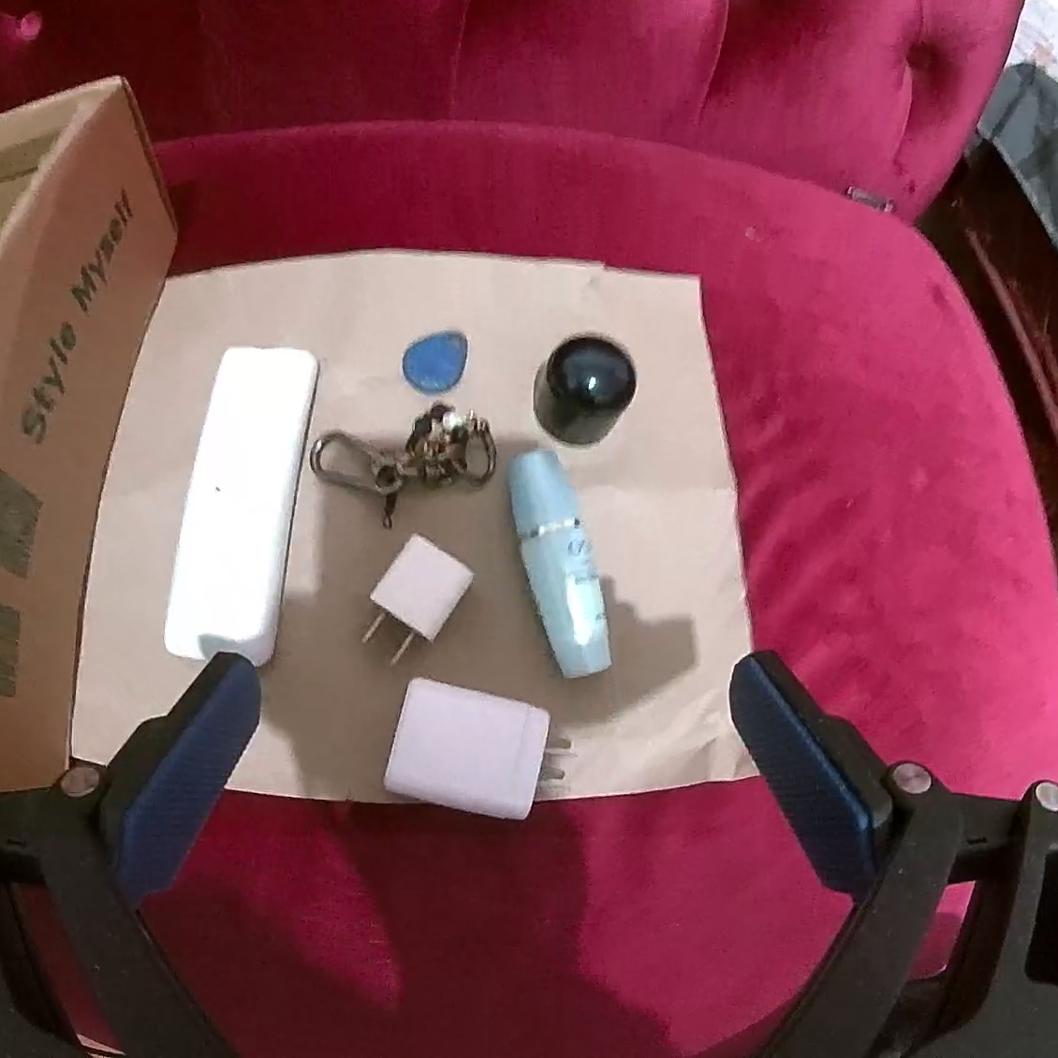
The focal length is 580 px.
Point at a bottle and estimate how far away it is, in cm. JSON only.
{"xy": [554, 540], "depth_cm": 20.8}
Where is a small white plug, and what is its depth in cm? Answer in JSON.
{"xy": [418, 591], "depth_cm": 20.1}
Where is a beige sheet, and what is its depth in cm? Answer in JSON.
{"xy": [648, 726], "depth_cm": 20.9}
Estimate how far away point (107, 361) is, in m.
0.214
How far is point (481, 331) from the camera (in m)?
0.259
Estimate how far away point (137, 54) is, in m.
0.261
